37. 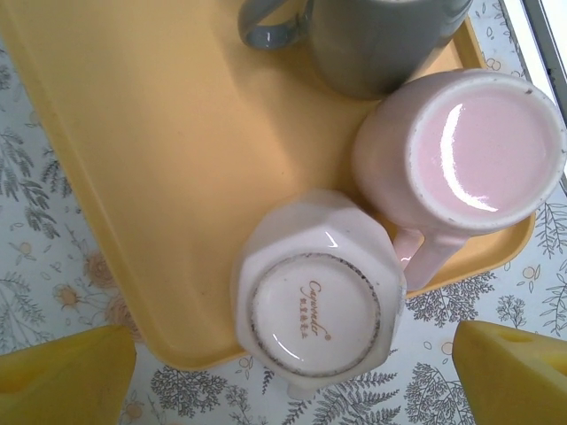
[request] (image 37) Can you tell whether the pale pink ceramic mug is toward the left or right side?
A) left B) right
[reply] B) right
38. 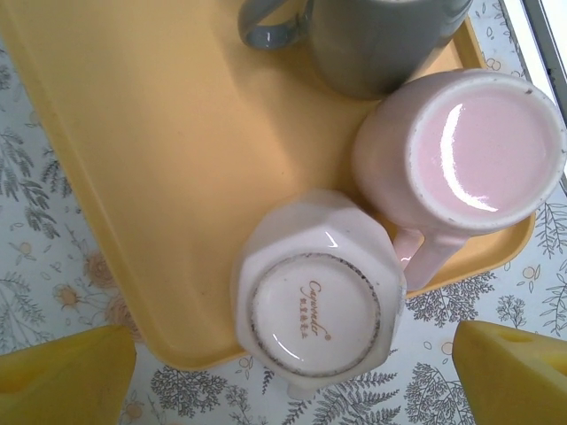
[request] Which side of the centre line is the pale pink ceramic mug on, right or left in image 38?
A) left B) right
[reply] B) right
